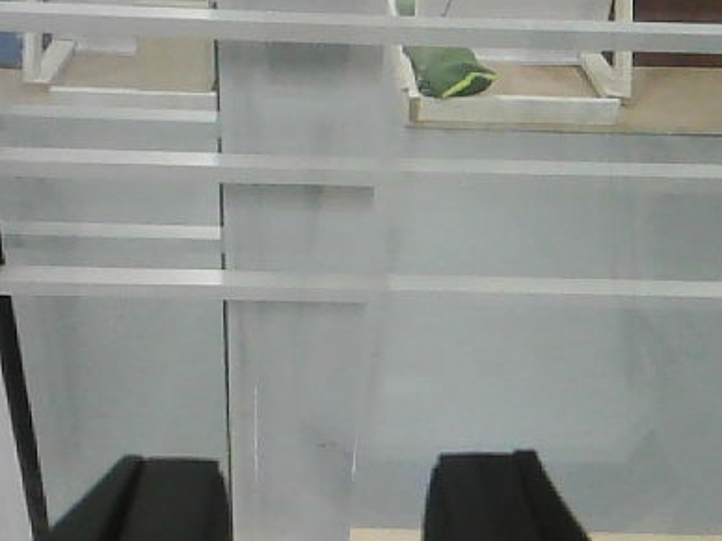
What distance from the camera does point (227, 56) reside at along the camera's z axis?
0.40 metres

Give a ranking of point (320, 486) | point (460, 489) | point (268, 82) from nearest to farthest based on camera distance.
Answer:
point (460, 489) < point (268, 82) < point (320, 486)

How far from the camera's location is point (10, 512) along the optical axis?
0.52 metres

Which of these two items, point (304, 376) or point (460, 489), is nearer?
point (460, 489)

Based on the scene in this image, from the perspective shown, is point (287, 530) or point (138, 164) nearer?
point (138, 164)

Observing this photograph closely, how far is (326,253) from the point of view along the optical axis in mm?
455

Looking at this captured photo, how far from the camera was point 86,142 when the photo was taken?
421mm

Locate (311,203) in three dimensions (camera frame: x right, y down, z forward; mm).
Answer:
(-23, -32, 440)

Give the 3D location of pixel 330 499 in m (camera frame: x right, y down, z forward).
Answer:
(-0.019, 0.143, 0.571)

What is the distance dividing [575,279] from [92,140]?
0.24 meters

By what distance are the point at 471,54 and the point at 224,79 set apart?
0.11 metres

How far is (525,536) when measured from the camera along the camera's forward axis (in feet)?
0.32

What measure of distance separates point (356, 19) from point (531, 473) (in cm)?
30.5

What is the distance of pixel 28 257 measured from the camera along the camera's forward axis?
1.471 feet

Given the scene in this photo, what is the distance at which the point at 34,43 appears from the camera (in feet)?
1.28

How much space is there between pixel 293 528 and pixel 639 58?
0.36 m

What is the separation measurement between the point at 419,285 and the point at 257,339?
91mm

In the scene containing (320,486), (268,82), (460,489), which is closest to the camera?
(460,489)

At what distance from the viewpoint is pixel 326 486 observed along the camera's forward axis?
56.4 centimetres

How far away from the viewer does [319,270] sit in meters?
0.46

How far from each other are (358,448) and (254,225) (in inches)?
6.75

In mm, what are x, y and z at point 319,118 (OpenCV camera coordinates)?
(-19, -69, 417)
